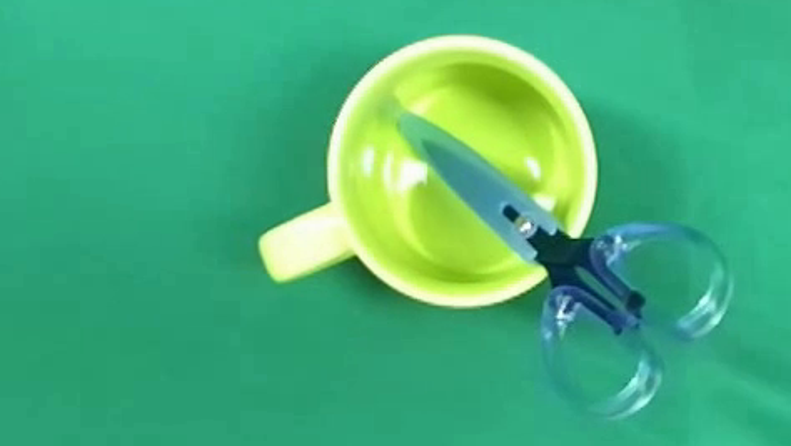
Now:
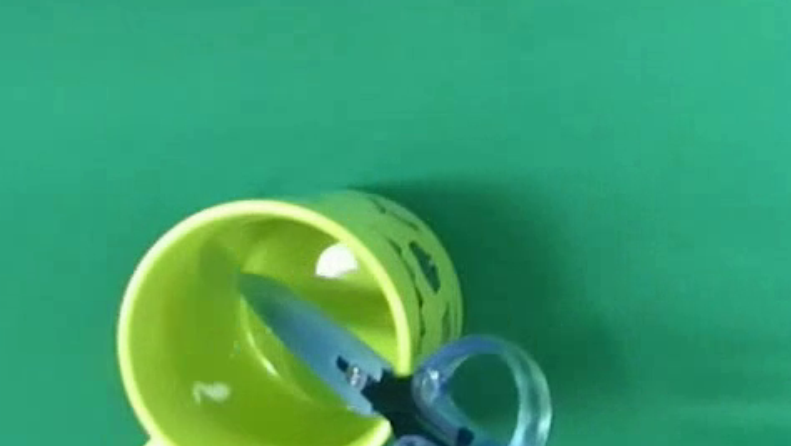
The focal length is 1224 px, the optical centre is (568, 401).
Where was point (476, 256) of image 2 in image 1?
[605, 179]
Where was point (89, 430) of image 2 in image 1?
[197, 194]
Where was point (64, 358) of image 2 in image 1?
[202, 122]
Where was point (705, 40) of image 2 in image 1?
out of view
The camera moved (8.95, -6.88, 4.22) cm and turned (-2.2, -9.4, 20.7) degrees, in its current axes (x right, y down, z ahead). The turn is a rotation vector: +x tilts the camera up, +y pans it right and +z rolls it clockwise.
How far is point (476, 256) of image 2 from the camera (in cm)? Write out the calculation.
Same point in image 1: (605, 179)
Lens distortion: small
Without the rotation = (605, 179) rotated by (2.2, 9.4, -20.7) degrees = (713, 93)
Shift in x = 713 - 476 = 237 px
Pixels from centre = 713 - 568 = 145 px
Depth = (focal length * move right - pixels from centre * move ahead) / shift = (1224 * 8.95 - 145 * 4.22) / 237 = (10954.8 - 611.9) / 237 = 10342.9 / 237 = 43.6 cm
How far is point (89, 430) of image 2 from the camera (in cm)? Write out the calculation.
Same point in image 1: (197, 194)
Lens distortion: small
Without the rotation = (197, 194) rotated by (2.2, 9.4, -20.7) degrees = (347, 260)
Shift in x = 347 - 89 = 258 px
Pixels from centre = 347 - 568 = -221 px
Depth = (focal length * move right - pixels from centre * move ahead) / shift = (1224 * 8.95 - (-221) * 4.22) / 258 = (10954.8 - (-932.62)) / 258 = 11887.42 / 258 = 46.1 cm
